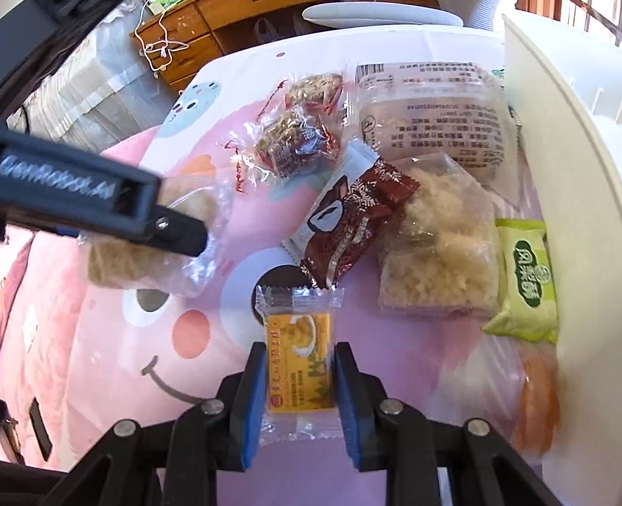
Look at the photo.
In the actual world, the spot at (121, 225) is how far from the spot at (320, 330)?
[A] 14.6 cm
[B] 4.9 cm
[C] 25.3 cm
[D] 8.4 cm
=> [D]
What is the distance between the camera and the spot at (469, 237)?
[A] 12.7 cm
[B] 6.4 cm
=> [A]
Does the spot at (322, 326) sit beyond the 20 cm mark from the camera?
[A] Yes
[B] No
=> [B]
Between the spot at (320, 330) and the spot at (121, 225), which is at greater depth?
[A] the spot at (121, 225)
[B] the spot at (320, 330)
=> [B]
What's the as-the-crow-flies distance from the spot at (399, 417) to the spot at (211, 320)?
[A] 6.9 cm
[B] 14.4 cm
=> [B]
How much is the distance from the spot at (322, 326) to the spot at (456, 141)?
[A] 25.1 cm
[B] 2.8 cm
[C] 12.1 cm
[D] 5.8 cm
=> [C]
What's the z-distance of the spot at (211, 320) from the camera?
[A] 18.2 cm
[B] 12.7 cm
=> [A]
